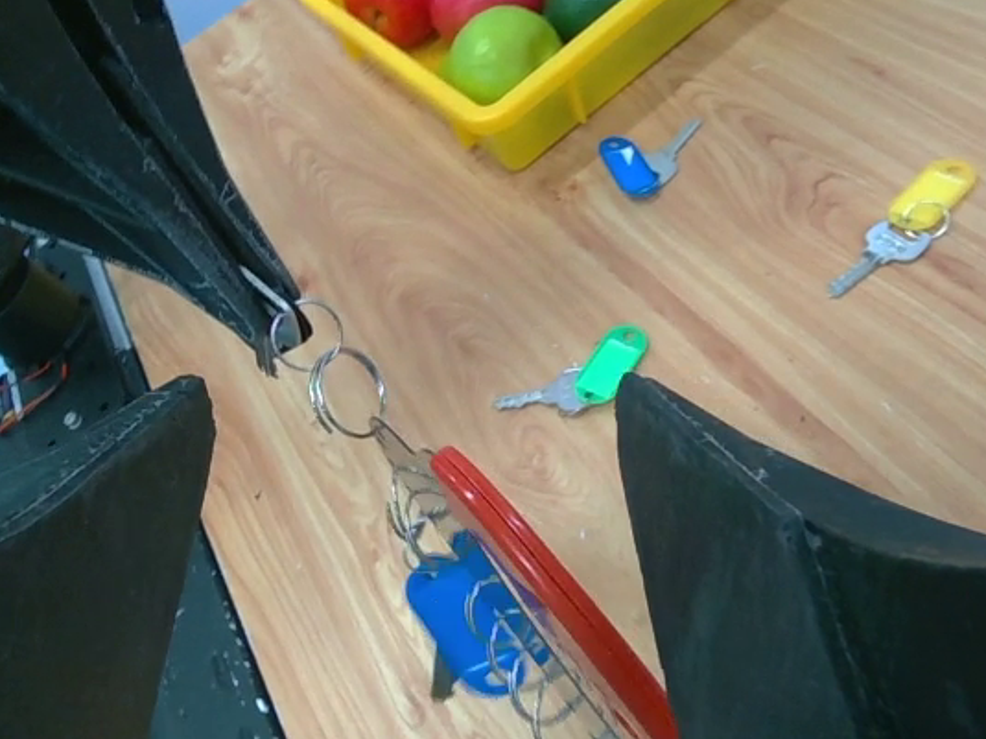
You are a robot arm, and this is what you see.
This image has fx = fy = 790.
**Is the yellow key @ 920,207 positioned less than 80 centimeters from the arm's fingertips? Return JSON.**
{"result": true}

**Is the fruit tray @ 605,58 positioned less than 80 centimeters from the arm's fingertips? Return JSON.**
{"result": true}

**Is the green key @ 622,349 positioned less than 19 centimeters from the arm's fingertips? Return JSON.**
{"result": false}

